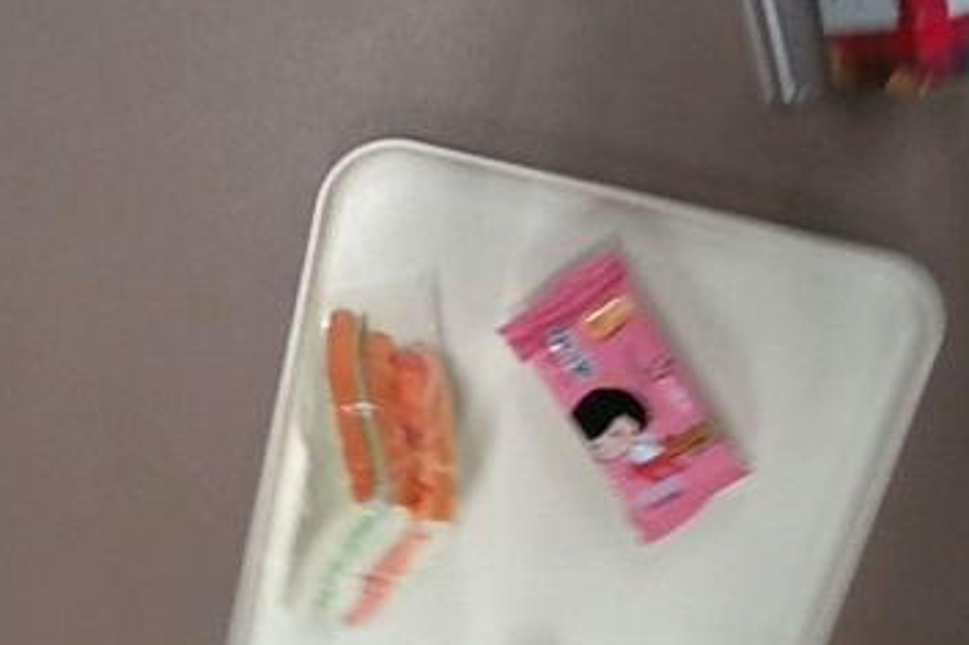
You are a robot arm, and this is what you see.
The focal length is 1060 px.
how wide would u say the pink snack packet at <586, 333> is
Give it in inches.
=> 1.9 in
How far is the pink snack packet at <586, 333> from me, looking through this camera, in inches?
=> 16.8 in
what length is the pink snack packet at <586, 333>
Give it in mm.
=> 112 mm
